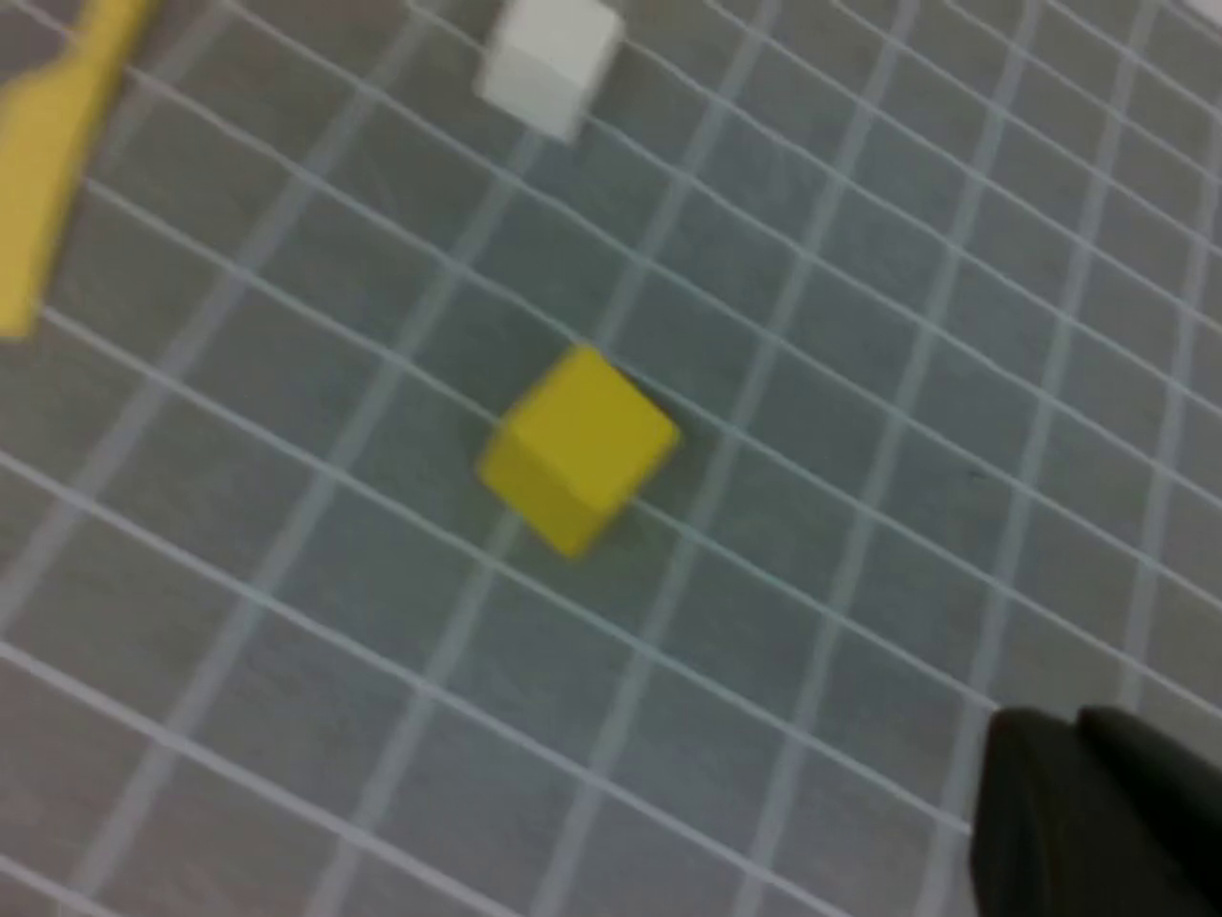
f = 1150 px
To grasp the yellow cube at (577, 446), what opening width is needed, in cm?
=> 4.7 centimetres
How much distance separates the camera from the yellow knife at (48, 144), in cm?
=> 31.3 centimetres
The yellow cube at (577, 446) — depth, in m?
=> 0.295 metres
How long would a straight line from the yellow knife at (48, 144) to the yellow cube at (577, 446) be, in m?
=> 0.165 metres
